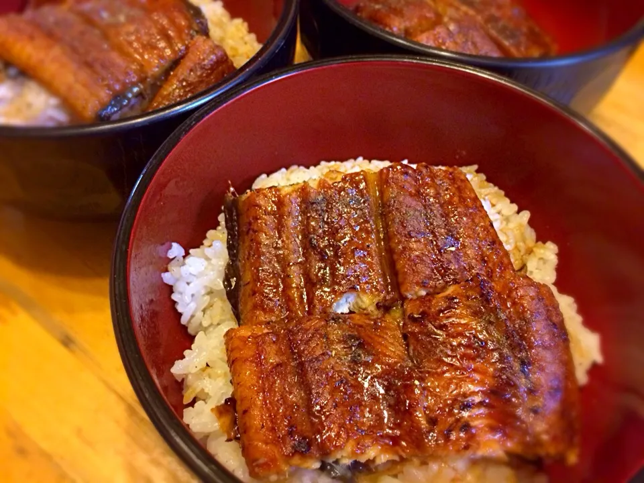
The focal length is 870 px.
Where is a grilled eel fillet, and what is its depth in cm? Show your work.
Pixel: (408, 381)
Opposite edges: (236, 397), (571, 365)
Size in the image = sqrt((571 - 236)^2 + (397 - 365)^2) = 337 px
Physical size: about 9.5 cm
Depth = focal length * physical size / size in the image = 870 * 9.5 / 337 = 24.5 cm
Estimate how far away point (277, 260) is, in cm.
27.7
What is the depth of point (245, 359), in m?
0.250
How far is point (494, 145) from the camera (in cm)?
31.0
